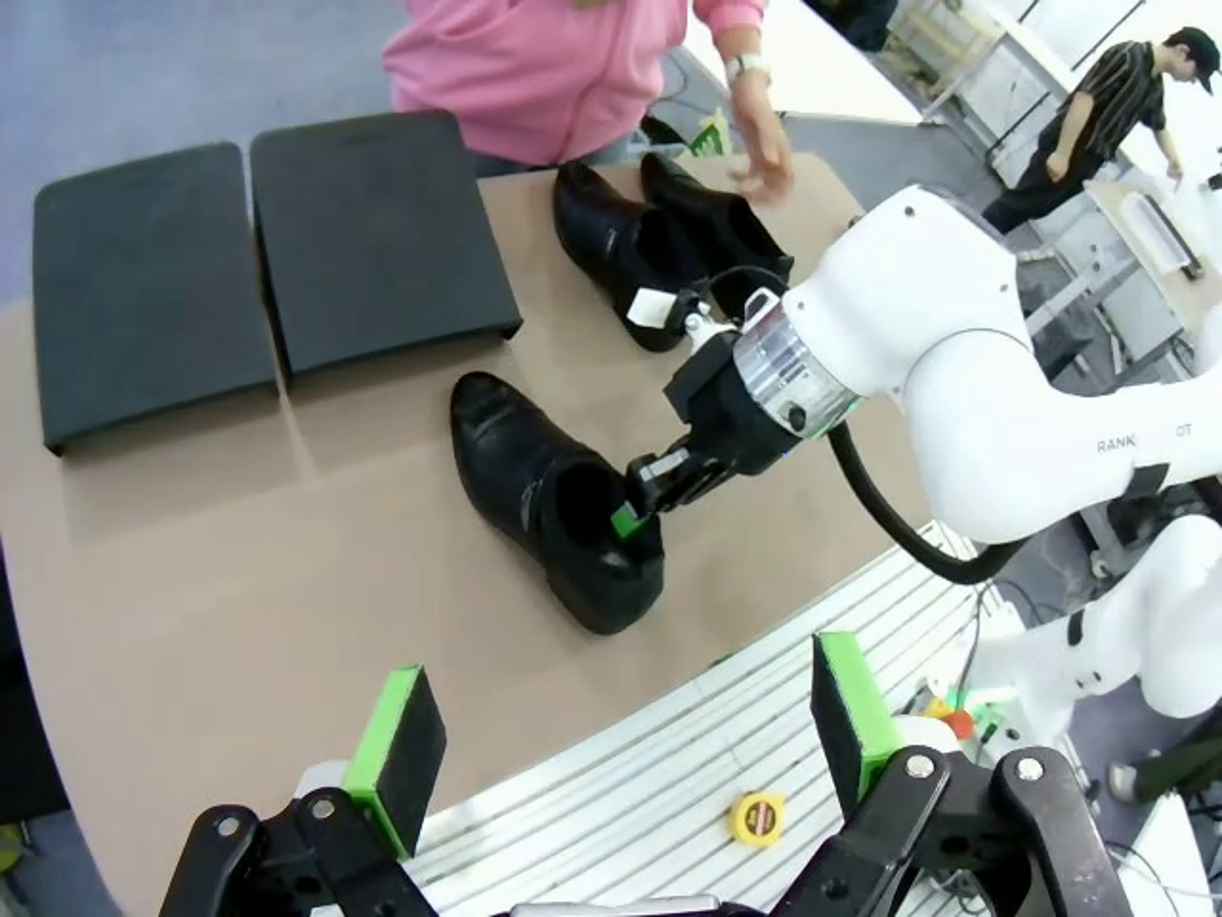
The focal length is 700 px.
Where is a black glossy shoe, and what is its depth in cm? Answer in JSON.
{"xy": [545, 497], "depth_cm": 52.1}
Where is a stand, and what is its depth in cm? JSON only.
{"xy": [270, 251], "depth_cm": 53.4}
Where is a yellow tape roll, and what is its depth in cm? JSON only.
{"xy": [758, 820], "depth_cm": 67.4}
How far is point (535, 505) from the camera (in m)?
0.521
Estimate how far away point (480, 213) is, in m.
0.628
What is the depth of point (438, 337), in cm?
58.9
